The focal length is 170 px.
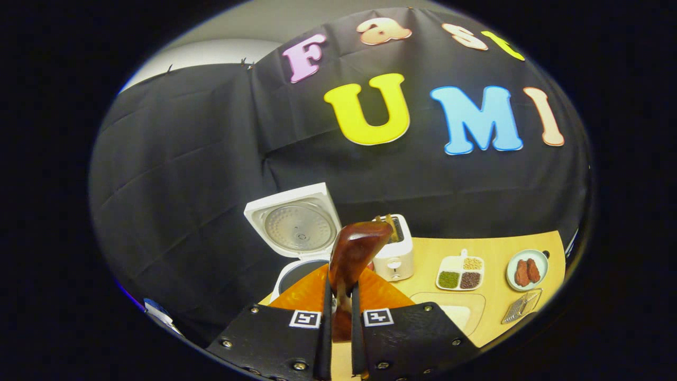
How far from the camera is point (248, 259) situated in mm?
1018

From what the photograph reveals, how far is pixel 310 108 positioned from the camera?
681 mm

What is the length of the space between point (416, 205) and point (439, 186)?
0.134 metres

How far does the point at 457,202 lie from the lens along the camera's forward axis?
0.561m

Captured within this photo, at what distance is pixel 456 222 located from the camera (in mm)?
586

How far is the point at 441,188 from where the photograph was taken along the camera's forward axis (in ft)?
1.897

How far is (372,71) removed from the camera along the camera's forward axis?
0.489m

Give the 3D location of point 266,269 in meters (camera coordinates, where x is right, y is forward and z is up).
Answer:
(-0.572, 1.116, -0.661)

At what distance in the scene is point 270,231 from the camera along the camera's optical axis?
16.94 inches

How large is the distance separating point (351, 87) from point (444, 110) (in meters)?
0.369

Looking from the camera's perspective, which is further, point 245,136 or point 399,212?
point 245,136

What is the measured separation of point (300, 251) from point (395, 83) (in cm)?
73.2

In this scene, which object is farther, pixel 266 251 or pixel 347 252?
pixel 266 251

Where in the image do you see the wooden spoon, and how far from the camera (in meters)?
[354, 254], 0.080 meters

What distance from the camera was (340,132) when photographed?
2.222 ft

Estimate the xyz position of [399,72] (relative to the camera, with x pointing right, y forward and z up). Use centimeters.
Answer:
(22.5, 44.9, 52.5)

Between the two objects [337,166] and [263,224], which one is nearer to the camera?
[263,224]

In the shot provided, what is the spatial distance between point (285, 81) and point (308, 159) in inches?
20.17
